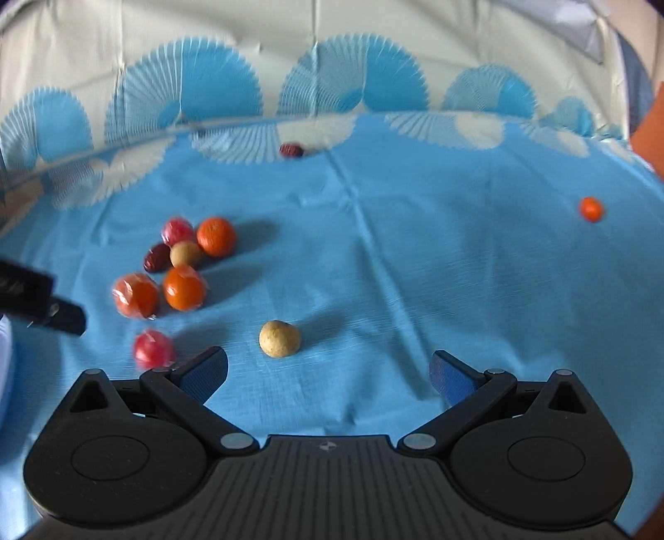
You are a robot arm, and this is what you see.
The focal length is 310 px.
So how far away from us is the spot at pixel (490, 76) in this picture? Don't use digits.
forty-seven centimetres
So how far away from us is the spot at pixel (257, 335) in this picture? Don't use digits.
twenty-two centimetres
So how far away from us is the spot at pixel (392, 180) in this picture? Don't use digits.
thirty-five centimetres
So how far away from us is the spot at pixel (199, 119) in this picture? Don't use digits.
forty-three centimetres
